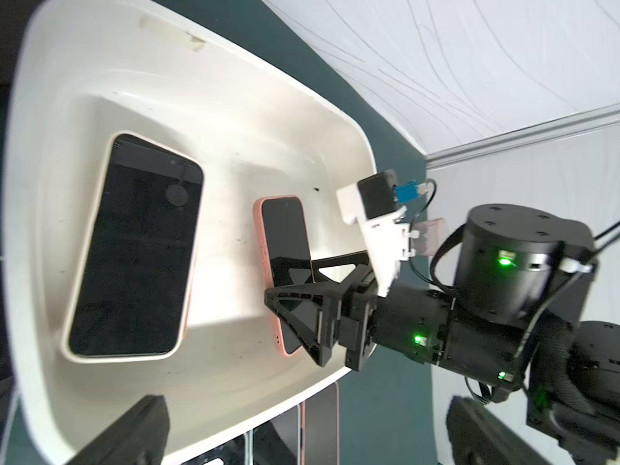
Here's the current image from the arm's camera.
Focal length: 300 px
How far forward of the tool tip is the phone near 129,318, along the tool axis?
~9.9 centimetres
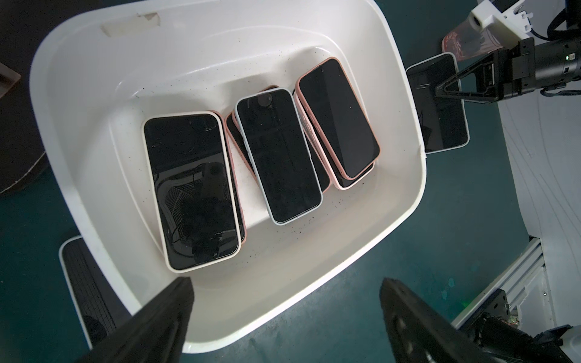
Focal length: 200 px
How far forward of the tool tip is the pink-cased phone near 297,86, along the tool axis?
~21.0 centimetres
